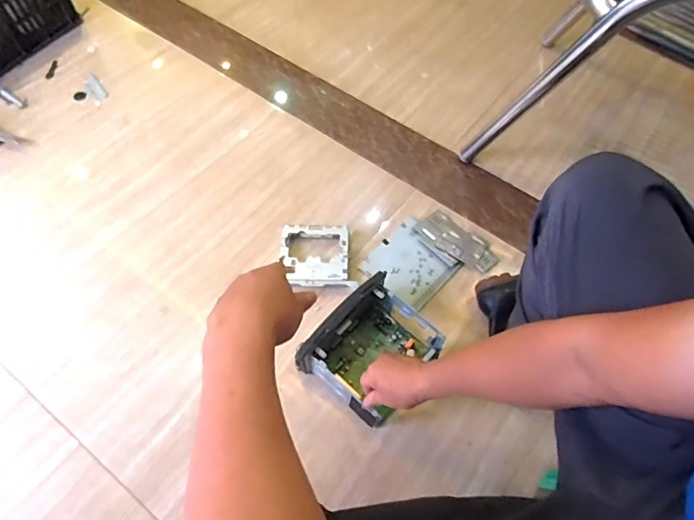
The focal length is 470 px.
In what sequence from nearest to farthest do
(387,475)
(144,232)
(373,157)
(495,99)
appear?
(387,475)
(144,232)
(373,157)
(495,99)

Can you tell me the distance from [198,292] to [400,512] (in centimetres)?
65.0

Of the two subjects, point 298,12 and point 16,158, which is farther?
point 298,12

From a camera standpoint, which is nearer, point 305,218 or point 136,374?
point 136,374

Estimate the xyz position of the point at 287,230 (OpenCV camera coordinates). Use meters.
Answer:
(-0.122, -0.062, 0.985)

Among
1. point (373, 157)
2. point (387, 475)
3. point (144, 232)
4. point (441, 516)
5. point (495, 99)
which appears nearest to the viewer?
point (441, 516)

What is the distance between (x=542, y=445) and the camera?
0.805m

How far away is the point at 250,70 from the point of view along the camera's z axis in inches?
50.54

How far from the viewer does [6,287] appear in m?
0.940

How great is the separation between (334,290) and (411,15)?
41.44 inches

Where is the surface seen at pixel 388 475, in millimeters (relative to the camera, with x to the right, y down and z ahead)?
(71, 364, 792)

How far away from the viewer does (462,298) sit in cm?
95.8

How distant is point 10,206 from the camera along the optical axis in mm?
1032

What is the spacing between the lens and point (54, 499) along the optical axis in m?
0.780

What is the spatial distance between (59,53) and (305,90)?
0.686 metres

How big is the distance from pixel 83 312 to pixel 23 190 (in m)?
0.352

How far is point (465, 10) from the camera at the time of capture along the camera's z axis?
151.8 cm

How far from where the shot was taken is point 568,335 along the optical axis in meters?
0.450

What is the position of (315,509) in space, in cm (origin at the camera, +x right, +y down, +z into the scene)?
(-2.1, 16.7, 31.5)

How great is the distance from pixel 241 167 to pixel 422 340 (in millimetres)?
597

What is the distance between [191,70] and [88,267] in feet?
2.007

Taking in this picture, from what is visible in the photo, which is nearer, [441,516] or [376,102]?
[441,516]

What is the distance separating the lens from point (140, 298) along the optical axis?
36.88 inches
